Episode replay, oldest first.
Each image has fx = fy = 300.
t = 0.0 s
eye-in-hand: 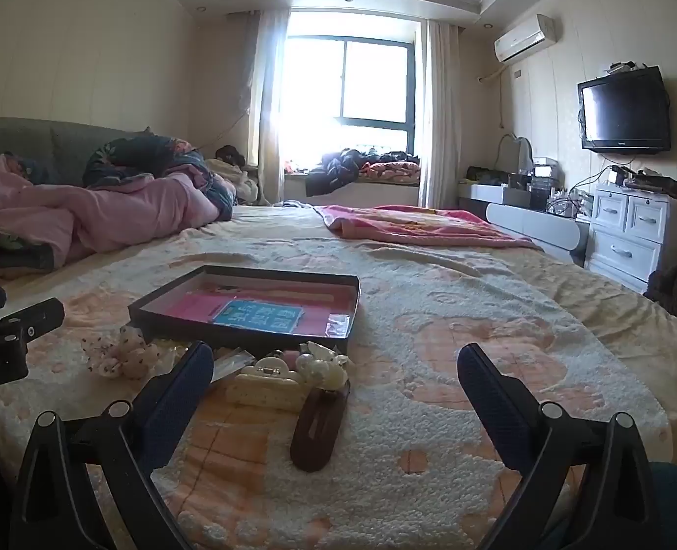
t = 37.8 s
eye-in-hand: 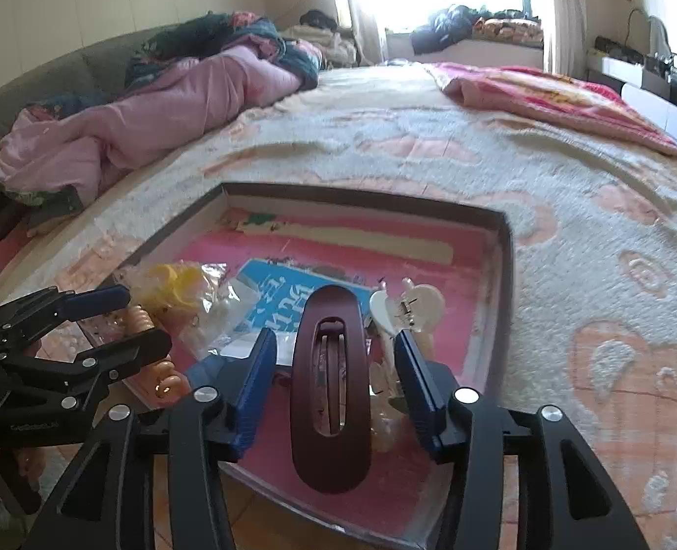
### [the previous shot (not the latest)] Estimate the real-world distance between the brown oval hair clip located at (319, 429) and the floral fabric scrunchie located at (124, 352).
217 millimetres.

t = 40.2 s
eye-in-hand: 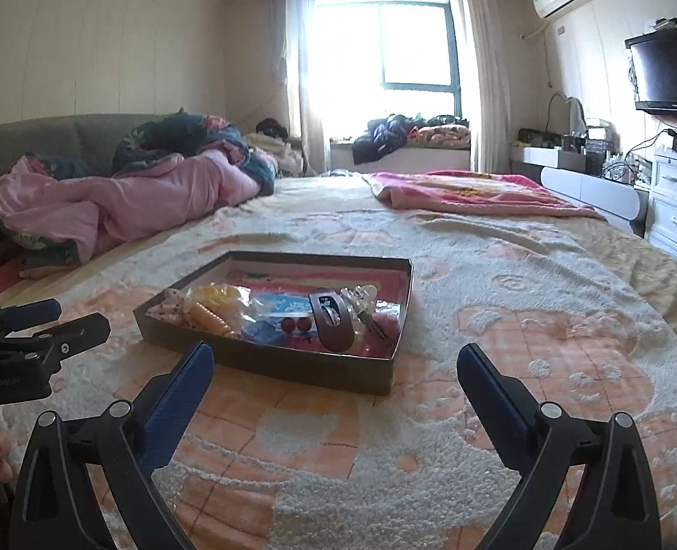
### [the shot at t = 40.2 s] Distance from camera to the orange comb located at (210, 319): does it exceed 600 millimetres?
No.

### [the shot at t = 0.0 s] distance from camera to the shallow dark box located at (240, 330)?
315 millimetres.

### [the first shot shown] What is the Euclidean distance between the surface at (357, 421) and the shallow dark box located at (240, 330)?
161 millimetres.

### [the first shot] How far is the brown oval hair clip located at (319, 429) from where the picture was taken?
210 millimetres.

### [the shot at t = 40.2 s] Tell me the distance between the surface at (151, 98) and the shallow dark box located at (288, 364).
2357 millimetres.

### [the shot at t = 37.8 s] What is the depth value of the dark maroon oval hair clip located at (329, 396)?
116 millimetres.

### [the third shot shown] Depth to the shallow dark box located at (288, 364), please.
246 millimetres.

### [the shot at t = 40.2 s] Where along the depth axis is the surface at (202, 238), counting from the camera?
711 millimetres.

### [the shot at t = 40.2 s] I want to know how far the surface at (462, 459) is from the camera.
161 millimetres.

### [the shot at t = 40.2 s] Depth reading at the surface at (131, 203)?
703 millimetres.

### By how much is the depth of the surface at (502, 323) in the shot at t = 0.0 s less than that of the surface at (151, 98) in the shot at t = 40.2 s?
1206 millimetres.

